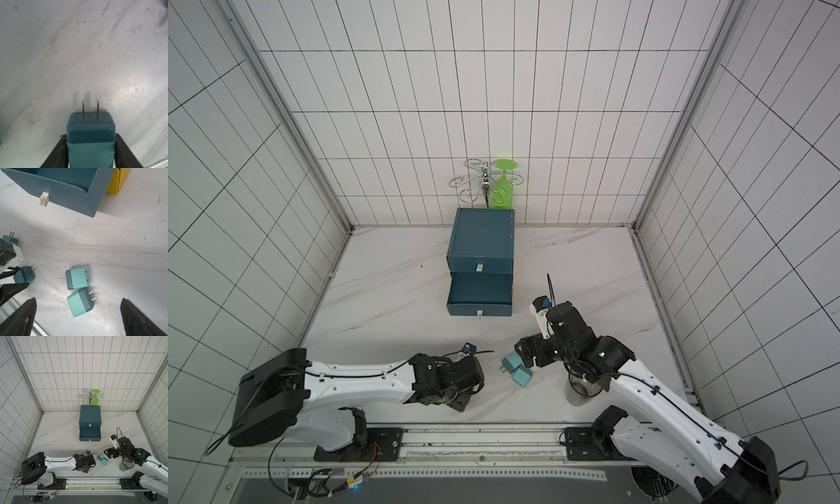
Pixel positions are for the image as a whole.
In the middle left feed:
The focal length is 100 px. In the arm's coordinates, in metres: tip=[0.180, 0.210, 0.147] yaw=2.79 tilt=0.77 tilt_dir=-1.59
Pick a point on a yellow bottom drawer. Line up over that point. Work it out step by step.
Yellow bottom drawer: at (117, 181)
Spot straight below the gripper: (97, 288)
Error right in the image ≈ 0.058 m
Error up in the image ≈ 0.210 m
Image right, in the arm's axes = (cos(yaw), sin(yaw)) = (cos(2.79), sin(2.79)) = (-0.939, 0.344)
Image up, in the arm's axes = (-sin(yaw), cos(yaw)) = (-0.344, -0.939)
Move = error right * image right + error up * image up = 0.058 * (-0.939, 0.344) + 0.210 * (-0.344, -0.939) = (-0.127, -0.177) m
Goal = tip + move = (0.180, 0.210) + (-0.127, -0.177) = (0.053, 0.033) m
Length of the move = sqrt((-0.127)^2 + (-0.177)^2) = 0.218 m
Lined up already (within 0.02 m)? 0.218 >= 0.02, so no
